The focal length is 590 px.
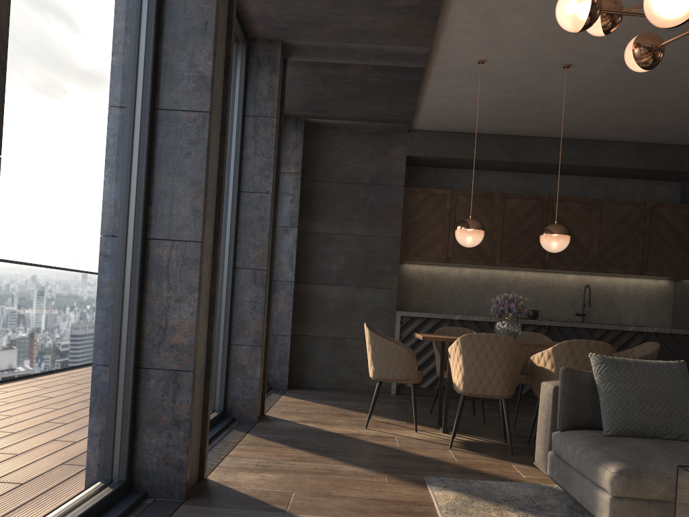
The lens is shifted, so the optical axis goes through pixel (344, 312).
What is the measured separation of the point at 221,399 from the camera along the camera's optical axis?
4616mm

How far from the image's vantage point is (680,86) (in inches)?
203

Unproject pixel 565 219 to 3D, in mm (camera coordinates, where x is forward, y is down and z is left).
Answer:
(6954, -1098, -2587)

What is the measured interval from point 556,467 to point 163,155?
258 centimetres

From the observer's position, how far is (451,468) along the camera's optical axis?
367cm

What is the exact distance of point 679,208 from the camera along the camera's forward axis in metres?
6.92

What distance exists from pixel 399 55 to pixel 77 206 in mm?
3430

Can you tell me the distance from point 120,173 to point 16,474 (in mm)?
1274

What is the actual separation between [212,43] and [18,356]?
5.55 feet

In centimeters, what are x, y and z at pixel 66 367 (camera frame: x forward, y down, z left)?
(217, 20, 101)

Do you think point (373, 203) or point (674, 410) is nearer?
point (674, 410)

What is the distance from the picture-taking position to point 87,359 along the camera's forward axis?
7.64 ft

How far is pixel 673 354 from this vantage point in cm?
670

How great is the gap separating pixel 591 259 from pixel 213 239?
526 centimetres

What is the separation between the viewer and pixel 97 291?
237 centimetres

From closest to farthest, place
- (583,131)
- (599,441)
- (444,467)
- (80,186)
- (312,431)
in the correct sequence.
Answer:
(80,186) → (599,441) → (444,467) → (312,431) → (583,131)

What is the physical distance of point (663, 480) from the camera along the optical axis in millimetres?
2519

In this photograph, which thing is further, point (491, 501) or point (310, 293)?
point (310, 293)

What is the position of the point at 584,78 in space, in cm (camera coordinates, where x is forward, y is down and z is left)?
(513, -202, -207)

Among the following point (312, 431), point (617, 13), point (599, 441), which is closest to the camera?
point (617, 13)

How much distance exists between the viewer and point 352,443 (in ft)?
13.6

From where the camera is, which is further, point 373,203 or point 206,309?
point 373,203

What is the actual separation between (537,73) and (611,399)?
10.5ft
